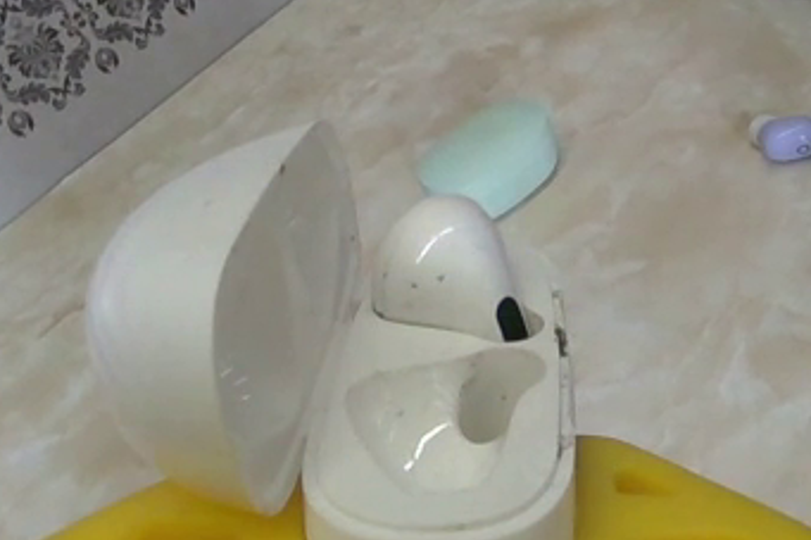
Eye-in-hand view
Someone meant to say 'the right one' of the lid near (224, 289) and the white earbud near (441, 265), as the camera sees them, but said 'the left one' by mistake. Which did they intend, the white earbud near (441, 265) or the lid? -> the white earbud
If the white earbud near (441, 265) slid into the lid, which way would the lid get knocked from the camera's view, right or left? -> left
